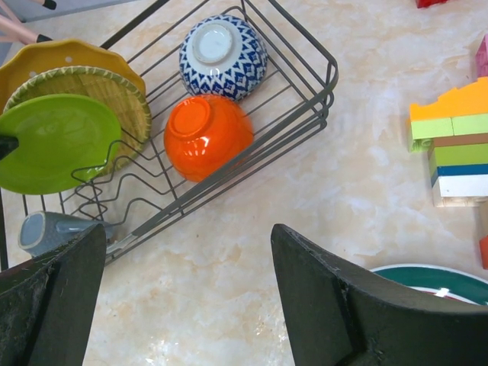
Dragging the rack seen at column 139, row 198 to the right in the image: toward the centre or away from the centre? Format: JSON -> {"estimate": "toward the centre"}
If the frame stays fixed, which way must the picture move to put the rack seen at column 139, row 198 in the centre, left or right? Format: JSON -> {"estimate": "right"}
